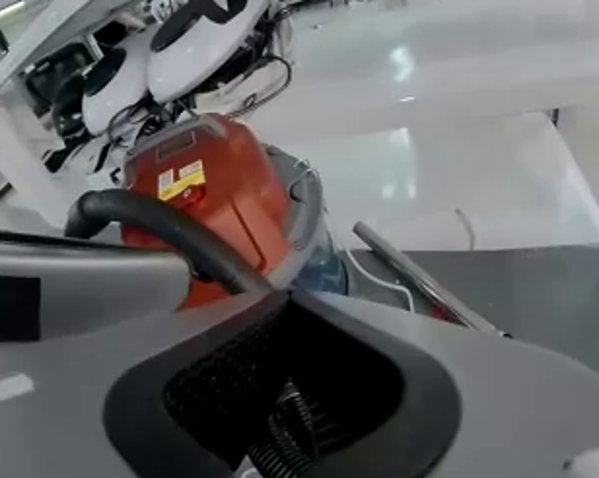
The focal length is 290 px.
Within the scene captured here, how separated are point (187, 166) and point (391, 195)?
26.69 inches

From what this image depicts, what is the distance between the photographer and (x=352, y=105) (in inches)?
17.36

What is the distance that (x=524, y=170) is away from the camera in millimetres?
749

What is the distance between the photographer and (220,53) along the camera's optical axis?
0.469 metres

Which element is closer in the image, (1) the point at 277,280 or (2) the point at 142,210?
(2) the point at 142,210

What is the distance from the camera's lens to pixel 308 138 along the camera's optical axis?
495 mm

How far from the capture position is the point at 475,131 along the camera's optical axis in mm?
894

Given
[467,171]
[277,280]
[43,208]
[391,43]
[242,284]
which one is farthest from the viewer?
[43,208]

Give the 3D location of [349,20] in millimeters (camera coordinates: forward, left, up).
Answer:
(696, -157, 633)

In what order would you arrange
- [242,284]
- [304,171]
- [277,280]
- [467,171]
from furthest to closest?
1. [467,171]
2. [304,171]
3. [277,280]
4. [242,284]

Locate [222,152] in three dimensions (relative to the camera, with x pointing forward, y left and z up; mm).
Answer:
(341, 95, 102)

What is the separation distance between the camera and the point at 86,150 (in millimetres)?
880

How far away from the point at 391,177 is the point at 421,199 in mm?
129

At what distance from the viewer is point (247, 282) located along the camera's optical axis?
0.253 m

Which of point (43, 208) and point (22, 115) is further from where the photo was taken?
point (43, 208)

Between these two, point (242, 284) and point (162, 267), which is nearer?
point (162, 267)

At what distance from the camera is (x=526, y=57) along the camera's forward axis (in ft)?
1.133

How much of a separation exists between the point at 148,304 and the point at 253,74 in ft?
1.962

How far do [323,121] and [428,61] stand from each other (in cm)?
23.0

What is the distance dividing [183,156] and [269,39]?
40.9 centimetres

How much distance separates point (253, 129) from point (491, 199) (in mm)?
675

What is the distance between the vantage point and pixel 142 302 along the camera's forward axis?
9.4 centimetres

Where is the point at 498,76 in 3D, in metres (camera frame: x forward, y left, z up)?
(0.348, -0.310, 0.223)
